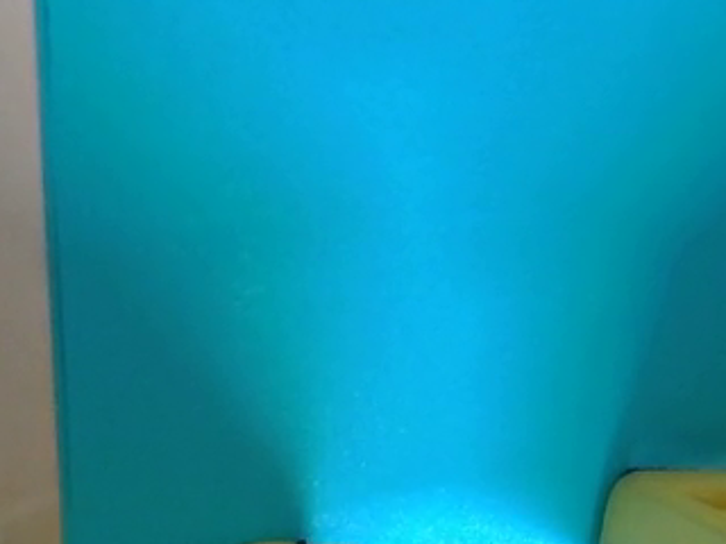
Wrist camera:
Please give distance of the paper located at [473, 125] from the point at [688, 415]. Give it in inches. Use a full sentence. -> Measured in 3D, the distance from the paper located at [473, 125] to the point at [688, 415] is 2.1 in.
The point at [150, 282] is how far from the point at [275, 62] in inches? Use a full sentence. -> The real-world distance between the point at [275, 62] and the point at [150, 282] is approximately 0.8 in.
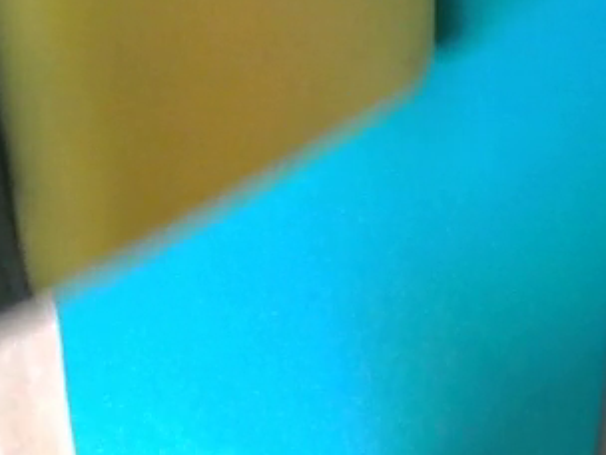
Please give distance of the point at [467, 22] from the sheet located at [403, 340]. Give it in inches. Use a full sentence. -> Measured in 3D, the distance from the point at [467, 22] to the sheet located at [403, 340] is 1.3 in.
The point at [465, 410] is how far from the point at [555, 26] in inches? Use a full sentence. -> The real-world distance between the point at [555, 26] and the point at [465, 410] is approximately 1.5 in.
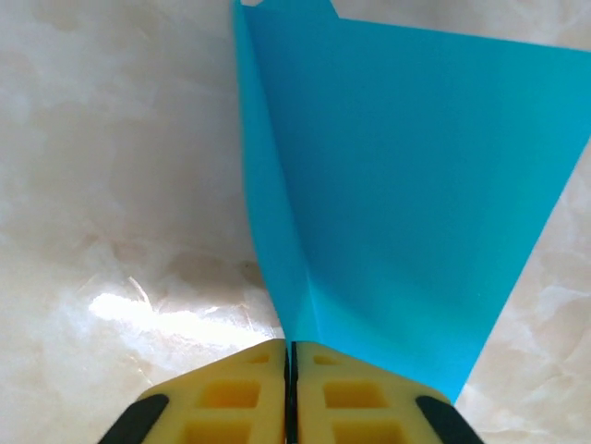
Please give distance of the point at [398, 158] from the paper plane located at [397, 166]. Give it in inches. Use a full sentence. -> Measured in 3D, the distance from the point at [398, 158] to the paper plane located at [397, 166] is 0.1 in.
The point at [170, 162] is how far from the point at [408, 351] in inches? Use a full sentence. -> The real-world distance between the point at [408, 351] and the point at [170, 162] is approximately 4.0 in.
